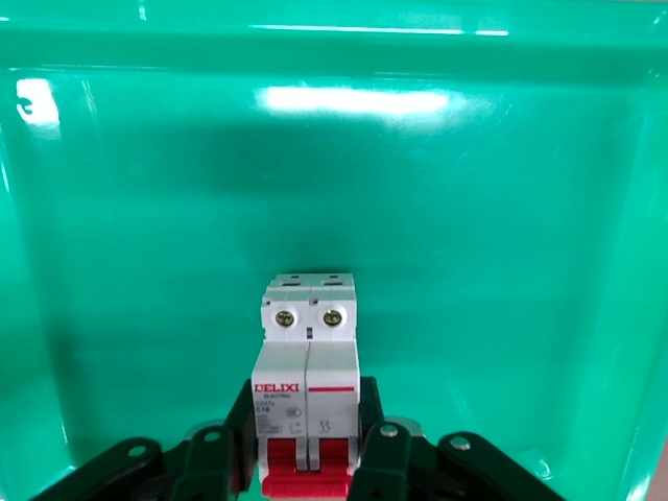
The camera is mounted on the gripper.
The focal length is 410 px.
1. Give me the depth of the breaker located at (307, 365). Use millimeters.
~139mm
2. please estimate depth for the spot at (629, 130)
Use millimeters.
~178mm
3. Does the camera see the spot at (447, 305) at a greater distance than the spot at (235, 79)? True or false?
true
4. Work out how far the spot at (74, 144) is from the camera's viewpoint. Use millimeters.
~176mm
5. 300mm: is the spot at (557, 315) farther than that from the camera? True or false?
false
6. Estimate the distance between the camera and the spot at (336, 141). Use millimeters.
~178mm
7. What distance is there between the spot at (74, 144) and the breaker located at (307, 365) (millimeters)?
~141mm
